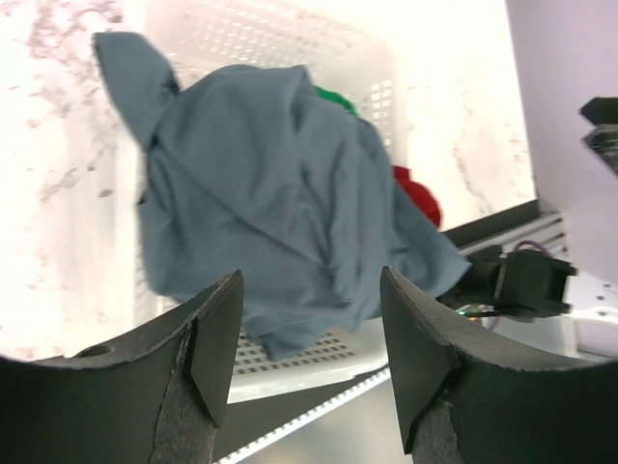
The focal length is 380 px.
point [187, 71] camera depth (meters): 0.384
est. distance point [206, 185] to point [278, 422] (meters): 0.291
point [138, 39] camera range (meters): 0.256
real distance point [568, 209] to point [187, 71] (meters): 0.713
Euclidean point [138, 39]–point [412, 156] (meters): 0.386
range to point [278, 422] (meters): 0.424
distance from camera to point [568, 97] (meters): 0.660
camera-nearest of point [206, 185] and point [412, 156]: point [206, 185]
